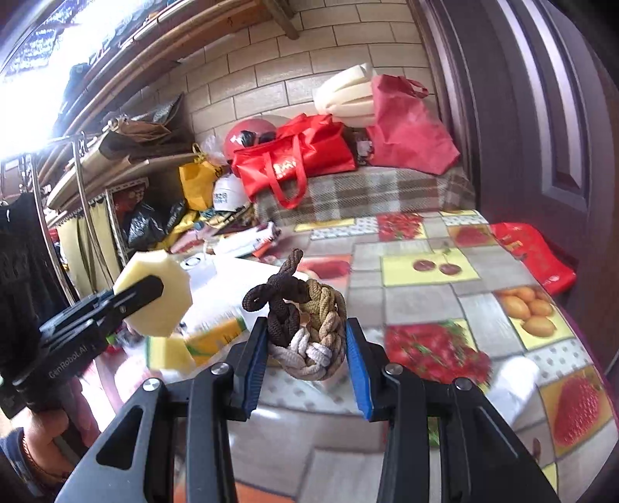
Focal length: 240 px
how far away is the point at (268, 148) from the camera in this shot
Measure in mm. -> 731 millimeters.
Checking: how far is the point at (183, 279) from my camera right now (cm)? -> 17.2 centimeters.
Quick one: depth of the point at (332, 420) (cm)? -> 17.1 centimeters.
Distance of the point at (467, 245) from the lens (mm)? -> 390 millimeters.
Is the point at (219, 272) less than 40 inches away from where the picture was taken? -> Yes.
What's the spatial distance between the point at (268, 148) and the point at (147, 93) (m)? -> 1.130 meters.
